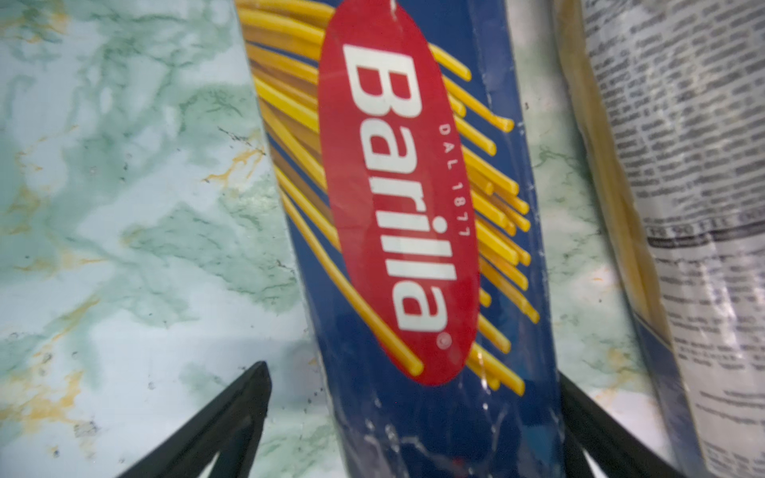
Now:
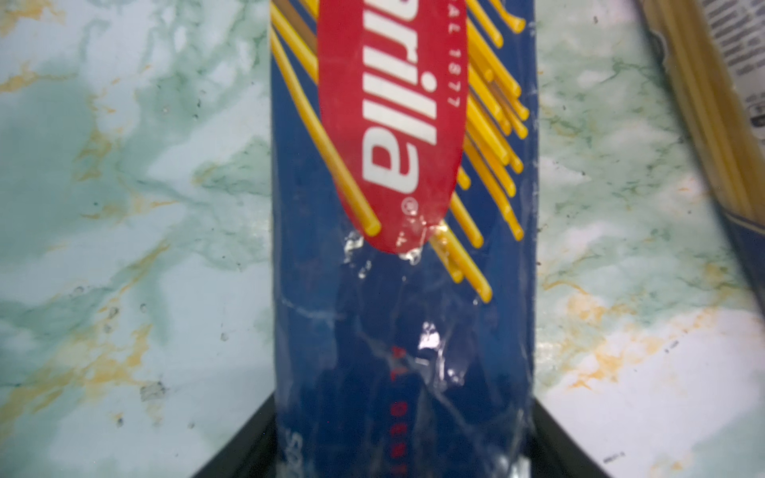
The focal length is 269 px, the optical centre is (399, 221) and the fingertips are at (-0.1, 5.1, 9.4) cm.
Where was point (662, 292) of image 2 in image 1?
[566, 372]
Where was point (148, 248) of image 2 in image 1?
[78, 302]
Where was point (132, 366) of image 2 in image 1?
[66, 406]
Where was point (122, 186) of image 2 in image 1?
[51, 241]
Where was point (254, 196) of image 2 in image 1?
[180, 259]
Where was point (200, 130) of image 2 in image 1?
[127, 193]
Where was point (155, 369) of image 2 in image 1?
[87, 410]
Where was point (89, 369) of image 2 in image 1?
[26, 407]
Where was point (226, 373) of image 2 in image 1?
[153, 418]
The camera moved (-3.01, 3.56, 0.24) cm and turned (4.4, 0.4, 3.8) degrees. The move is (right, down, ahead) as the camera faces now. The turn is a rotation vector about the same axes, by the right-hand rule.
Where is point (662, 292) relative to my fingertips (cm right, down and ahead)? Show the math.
Same point in image 1: (566, 372)
Lens distortion: small
With the camera's turn undone = (566, 372) rotated by (-4.4, -0.4, -3.8) degrees = (582, 388)
Parallax in y = 388 − 292 = 96 px
Pixels from centre = 388 − 221 = 167 px
Depth = (focal length × move down − pixels from centre × move ahead) / parallax = (269 × 3.56 − 167 × 0.24) / 96 = (957.64 − 40.08) / 96 = 917.56 / 96 = 9.6 cm
Right of the camera = (x − centre x) × depth / focal length = (662 − 399) × 9.6 / 269 = 9.4 cm
Down from the camera = (y − centre y) × depth / focal length = (292 − 221) × 9.6 / 269 = 2.5 cm
From the fingertips = (right, down, depth) − fingertips = (9.4, 2.5, 9.6) − (-0.1, 5.1, 9.4) = (9.5, -2.6, 0.2) cm
Between the fingers? no
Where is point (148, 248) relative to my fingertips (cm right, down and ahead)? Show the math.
Same point in image 1: (78, 302)
Lens distortion: small
With the camera's turn undone = (78, 302) rotated by (-4.4, -0.4, -3.8) degrees = (71, 348)
Parallax in y = 348 − 248 = 100 px
Pixels from centre = 348 − 221 = 127 px
Depth = (focal length × move down − pixels from centre × move ahead) / parallax = (269 × 3.56 − 127 × 0.24) / 100 = (957.64 − 30.48) / 100 = 927.16 / 100 = 9.3 cm
Right of the camera = (x − centre x) × depth / focal length = (148 − 399) × 9.3 / 269 = -8.7 cm
Down from the camera = (y − centre y) × depth / focal length = (248 − 221) × 9.3 / 269 = 0.9 cm
From the fingertips = (right, down, depth) − fingertips = (-8.7, 0.9, 9.3) − (-0.1, 5.1, 9.4) = (-8.6, -4.2, -0.1) cm
Between the fingers? no
